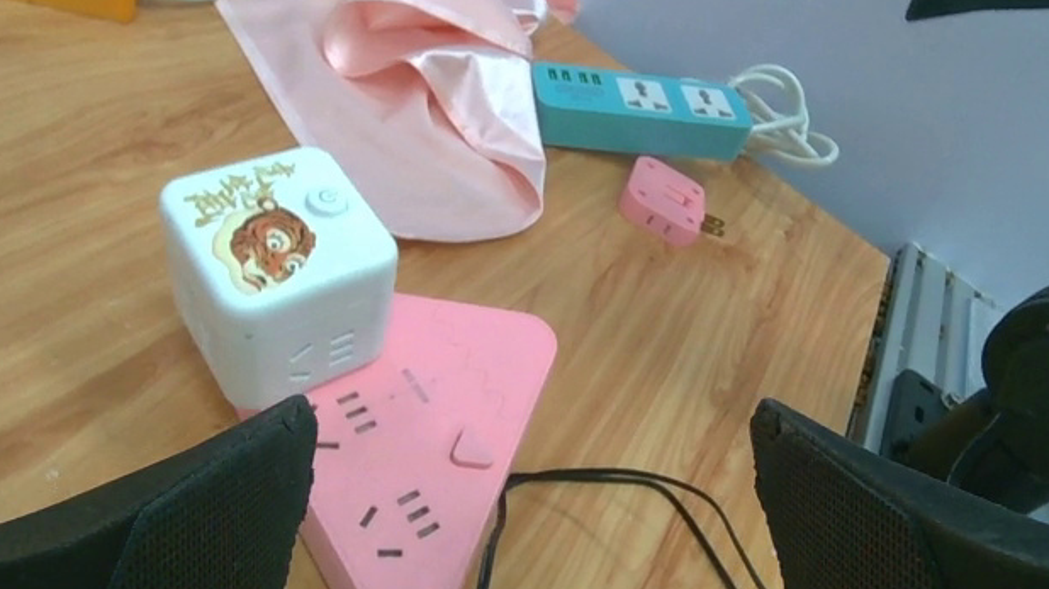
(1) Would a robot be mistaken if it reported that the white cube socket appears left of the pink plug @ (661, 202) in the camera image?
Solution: No
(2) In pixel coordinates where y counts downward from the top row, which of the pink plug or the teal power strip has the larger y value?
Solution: The pink plug
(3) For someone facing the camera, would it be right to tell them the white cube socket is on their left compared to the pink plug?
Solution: No
